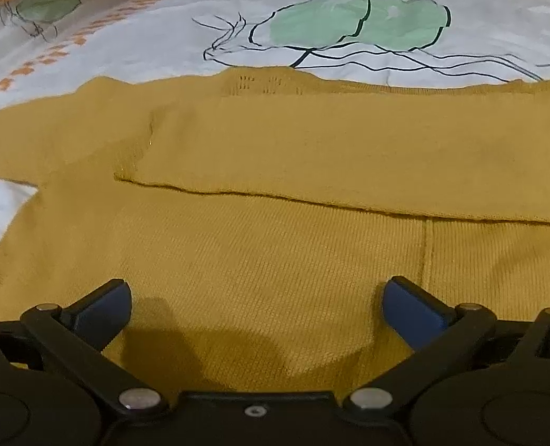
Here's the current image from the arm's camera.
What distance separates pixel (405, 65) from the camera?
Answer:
26.7 centimeters.
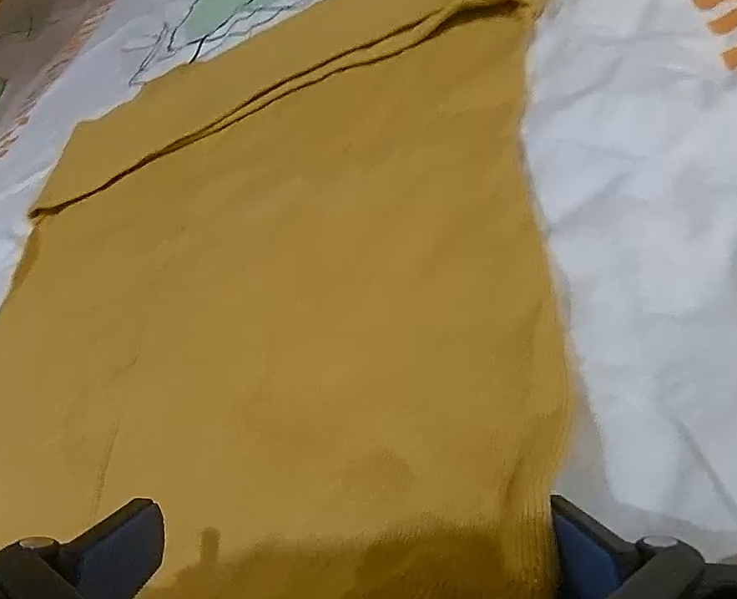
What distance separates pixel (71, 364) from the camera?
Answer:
29.6 centimeters.
